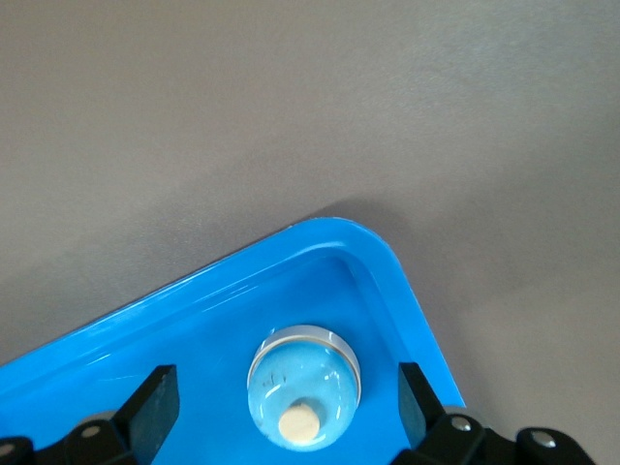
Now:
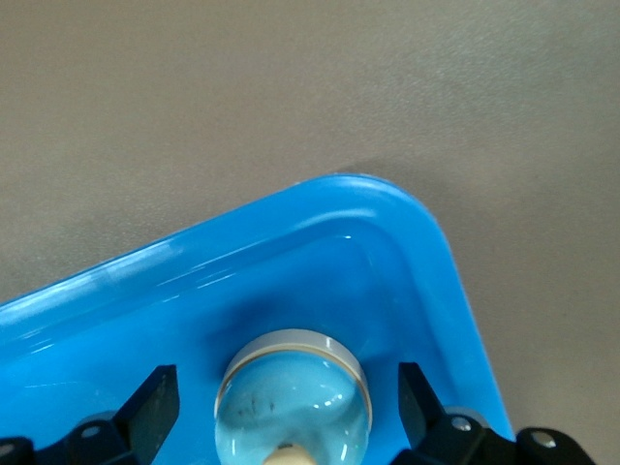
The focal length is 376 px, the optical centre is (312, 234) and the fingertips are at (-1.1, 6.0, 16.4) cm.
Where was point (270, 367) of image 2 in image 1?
[284, 353]
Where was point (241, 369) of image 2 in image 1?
[264, 354]
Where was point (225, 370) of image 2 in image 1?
[253, 356]
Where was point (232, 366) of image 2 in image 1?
[259, 352]
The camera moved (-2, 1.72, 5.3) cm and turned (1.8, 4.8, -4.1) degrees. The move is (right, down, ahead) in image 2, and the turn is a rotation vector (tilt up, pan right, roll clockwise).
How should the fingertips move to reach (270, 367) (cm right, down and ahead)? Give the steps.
Match in image 1: (284, 353)
Lens distortion: small
Without the rotation = (284, 353) rotated by (-1.8, -4.8, 4.1) degrees = (243, 364)
Shift in x = 243 - 270 = -27 px
Pixels from centre = 243 - 312 = -69 px
Depth = (focal length * move right - pixels from centre * move ahead) / shift = (376 * (-2) - (-69) * 5.3) / (-27) = (-752 - (-365.7)) / (-27) = -386.3 / (-27) = 14.3 cm
Right of the camera = (x - centre x) * depth / focal length = (270 - 312) * 14.3 / 376 = -1.6 cm
Down from the camera = (y - centre y) * depth / focal length = (367 - 234) * 14.3 / 376 = 5.1 cm
Offset = (right, down, depth) - fingertips = (-1.6, 5.1, 14.3) - (-1.1, 6.0, 16.4) = (-0.5, -0.9, -2.1) cm
Would the fingertips close on that exact spot? maybe
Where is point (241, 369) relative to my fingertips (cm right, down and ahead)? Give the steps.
Match in image 1: (264, 354)
Lens distortion: small
Without the rotation = (264, 354) rotated by (-1.8, -4.8, 4.1) degrees = (222, 364)
Shift in x = 222 - 241 = -19 px
Pixels from centre = 222 - 312 = -90 px
Depth = (focal length * move right - pixels from centre * move ahead) / shift = (376 * (-2) - (-90) * 5.3) / (-19) = (-752 - (-477)) / (-19) = -275 / (-19) = 14.5 cm
Right of the camera = (x - centre x) * depth / focal length = (241 - 312) * 14.5 / 376 = -2.7 cm
Down from the camera = (y - centre y) * depth / focal length = (369 - 234) * 14.5 / 376 = 5.2 cm
Offset = (right, down, depth) - fingertips = (-2.7, 5.2, 14.5) - (-1.1, 6.0, 16.4) = (-1.6, -0.8, -1.9) cm
Would the fingertips close on that exact spot? yes
